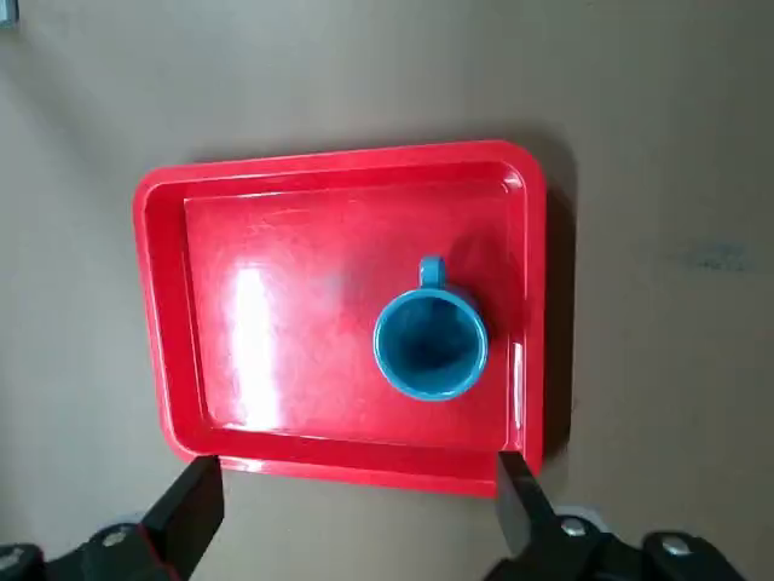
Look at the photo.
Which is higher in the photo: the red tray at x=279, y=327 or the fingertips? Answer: The red tray at x=279, y=327
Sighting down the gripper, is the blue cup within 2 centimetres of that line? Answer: No
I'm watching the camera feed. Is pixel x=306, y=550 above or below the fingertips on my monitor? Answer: Below
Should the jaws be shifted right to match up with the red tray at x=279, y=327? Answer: No
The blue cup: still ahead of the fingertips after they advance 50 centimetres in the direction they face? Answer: No
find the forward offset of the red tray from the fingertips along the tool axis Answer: 25.6 centimetres
